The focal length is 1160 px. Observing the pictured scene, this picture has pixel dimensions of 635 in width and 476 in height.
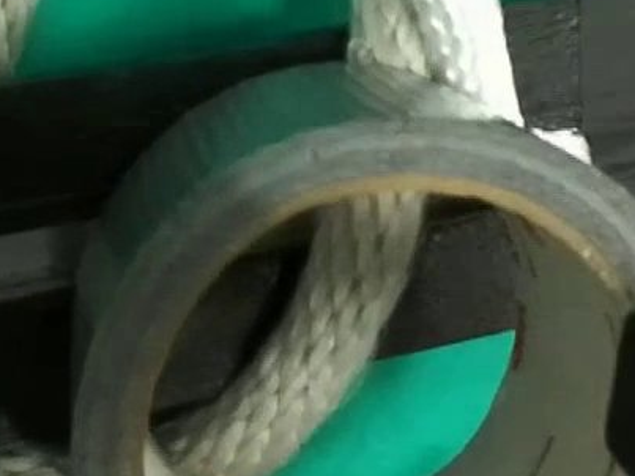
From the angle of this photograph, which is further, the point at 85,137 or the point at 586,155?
the point at 586,155

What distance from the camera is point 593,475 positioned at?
0.654 ft

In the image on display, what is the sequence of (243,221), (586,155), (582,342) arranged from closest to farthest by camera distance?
1. (243,221)
2. (582,342)
3. (586,155)

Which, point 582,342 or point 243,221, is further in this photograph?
point 582,342

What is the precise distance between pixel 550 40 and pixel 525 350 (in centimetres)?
6.3

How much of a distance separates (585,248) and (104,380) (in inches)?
2.77

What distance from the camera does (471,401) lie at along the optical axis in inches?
10.83

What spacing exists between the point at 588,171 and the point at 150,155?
0.238 feet

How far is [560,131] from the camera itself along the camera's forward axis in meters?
0.249

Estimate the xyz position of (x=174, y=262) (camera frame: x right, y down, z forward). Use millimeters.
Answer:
(-20, 3, 161)

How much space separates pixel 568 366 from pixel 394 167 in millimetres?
64

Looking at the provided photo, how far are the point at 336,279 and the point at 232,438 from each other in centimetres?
3.6

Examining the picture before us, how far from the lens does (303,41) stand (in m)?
0.224

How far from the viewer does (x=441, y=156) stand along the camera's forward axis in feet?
0.540

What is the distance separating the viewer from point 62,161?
0.677 feet

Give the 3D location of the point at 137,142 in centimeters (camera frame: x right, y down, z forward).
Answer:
(-3.3, -1.8, 21.2)

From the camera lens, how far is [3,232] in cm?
20.5

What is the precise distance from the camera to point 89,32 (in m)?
0.228

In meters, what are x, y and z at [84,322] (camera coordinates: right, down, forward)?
(-0.040, 0.015, 0.196)

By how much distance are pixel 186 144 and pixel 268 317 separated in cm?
5.0

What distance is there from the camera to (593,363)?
19.9 cm

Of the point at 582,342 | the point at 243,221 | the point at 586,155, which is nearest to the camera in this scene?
the point at 243,221

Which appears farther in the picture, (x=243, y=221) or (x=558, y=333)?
(x=558, y=333)
